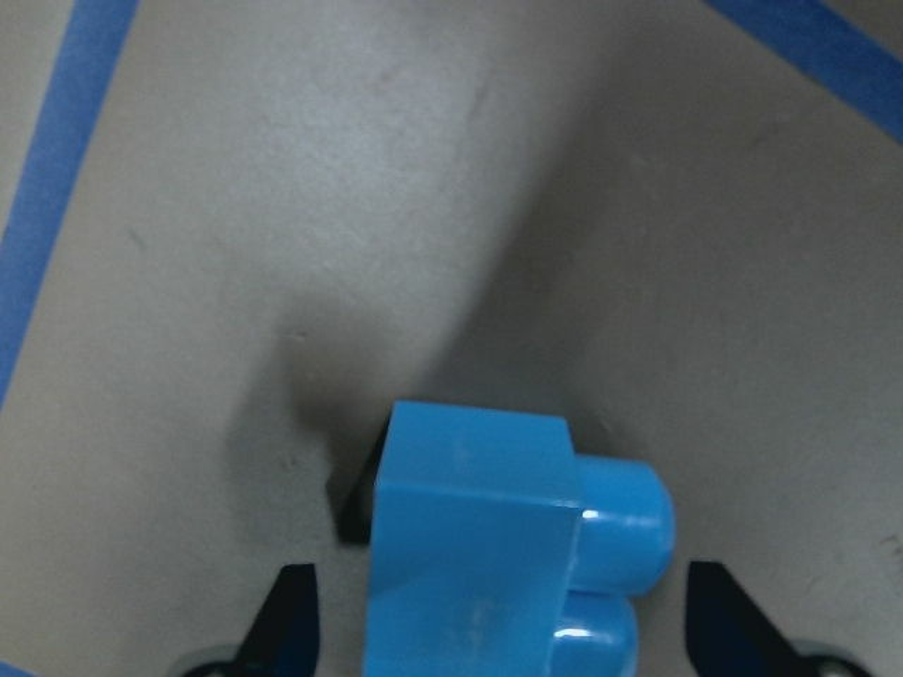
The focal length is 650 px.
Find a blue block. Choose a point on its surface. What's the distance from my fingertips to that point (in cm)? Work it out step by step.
Where the fingertips would meet: at (506, 575), depth ≈ 16.0 cm
Blue block: at (510, 535), depth ≈ 11.9 cm
Ahead = object depth - fingertip depth = 11.9 - 16.0 = -4.1 cm
Right of the fingertips ≈ -0.3 cm
Down from the fingertips ≈ -2.2 cm
Total distance = sqrt(ahead^2 + right^2 + down^2) = sqrt((-4.1)^2 + (-0.3)^2 + (-2.2)^2) = 4.7 cm
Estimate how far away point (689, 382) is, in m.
0.139
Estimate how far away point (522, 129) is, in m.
0.119
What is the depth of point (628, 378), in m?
0.139
